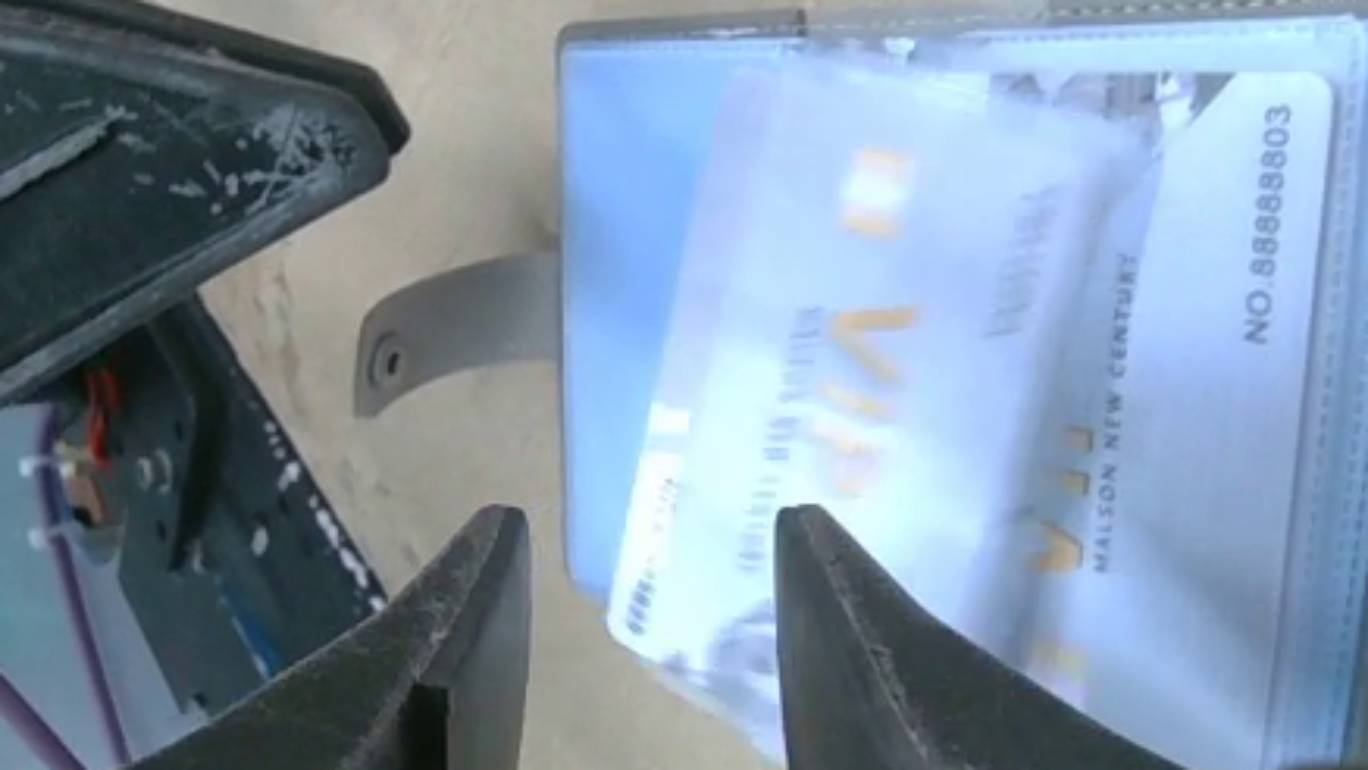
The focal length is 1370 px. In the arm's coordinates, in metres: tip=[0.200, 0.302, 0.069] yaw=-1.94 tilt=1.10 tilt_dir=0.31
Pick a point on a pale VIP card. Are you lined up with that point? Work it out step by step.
Pale VIP card: pixel (1188, 367)
Spot straight below the gripper: (903, 479)
Offset right in the picture ≈ 0.035 m
Offset up in the picture ≈ 0.018 m
Picture right, in the arm's axes = (cos(yaw), sin(yaw)) = (cos(-1.94), sin(-1.94)) = (-0.361, -0.933)
Picture up, in the arm's axes = (-sin(yaw), cos(yaw)) = (0.933, -0.361)
Move = offset right · picture right + offset up · picture up = 0.035 · (-0.361, -0.933) + 0.018 · (0.933, -0.361) = (0.004, -0.039) m
Target = tip + move = (0.200, 0.302) + (0.004, -0.039) = (0.204, 0.263) m
Length of the move = √(0.004² + (-0.039)²) = 0.039 m
Lined up (within 0.02 m)? 0.039 ≥ 0.02, so no
